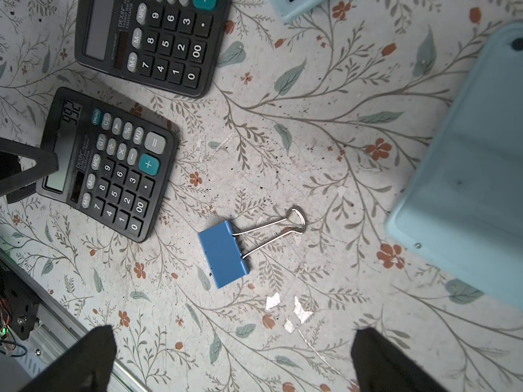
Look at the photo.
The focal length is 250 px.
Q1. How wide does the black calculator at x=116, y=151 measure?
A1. roughly 4.8 inches

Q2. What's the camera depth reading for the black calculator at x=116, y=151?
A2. roughly 11.0 inches

